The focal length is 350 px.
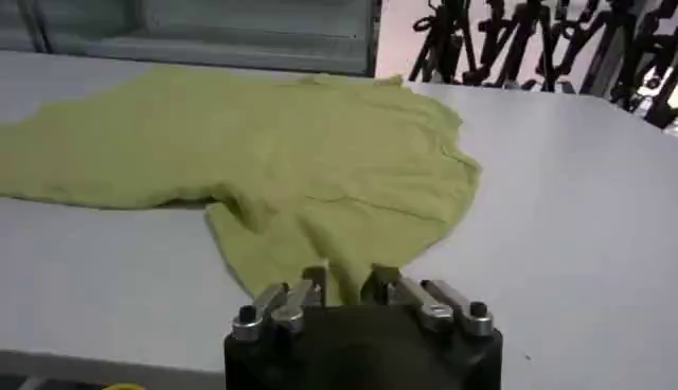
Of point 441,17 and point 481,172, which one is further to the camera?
point 441,17

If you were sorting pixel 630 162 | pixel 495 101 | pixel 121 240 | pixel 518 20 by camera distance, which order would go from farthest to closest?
pixel 518 20 → pixel 495 101 → pixel 630 162 → pixel 121 240

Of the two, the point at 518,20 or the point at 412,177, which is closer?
the point at 412,177

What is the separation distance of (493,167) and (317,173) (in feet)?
0.62

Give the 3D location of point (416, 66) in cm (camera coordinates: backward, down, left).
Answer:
(-133.4, -51.6, -28.0)

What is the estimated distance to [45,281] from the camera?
21.8 cm

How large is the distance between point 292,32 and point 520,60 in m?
0.85

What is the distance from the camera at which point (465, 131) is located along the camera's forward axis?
461 millimetres

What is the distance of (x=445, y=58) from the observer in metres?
1.06

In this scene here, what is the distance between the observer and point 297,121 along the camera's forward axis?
456 mm

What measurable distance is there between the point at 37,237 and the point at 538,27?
143.6 centimetres

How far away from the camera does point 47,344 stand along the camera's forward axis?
0.18 metres

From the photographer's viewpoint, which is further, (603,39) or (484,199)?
(603,39)

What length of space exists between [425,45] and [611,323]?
122.8cm

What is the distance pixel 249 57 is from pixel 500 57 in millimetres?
838

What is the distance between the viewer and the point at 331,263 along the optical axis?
24.2 centimetres

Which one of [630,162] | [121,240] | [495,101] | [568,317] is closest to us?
[568,317]

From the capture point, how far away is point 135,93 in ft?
1.70

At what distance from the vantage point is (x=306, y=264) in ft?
0.79

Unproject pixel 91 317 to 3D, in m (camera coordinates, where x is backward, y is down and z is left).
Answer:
(-0.198, 0.066, 0.143)

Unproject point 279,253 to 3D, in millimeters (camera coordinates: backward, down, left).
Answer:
(-247, 37, 45)

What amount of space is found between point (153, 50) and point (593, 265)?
4.164ft

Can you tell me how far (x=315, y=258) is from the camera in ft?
0.80
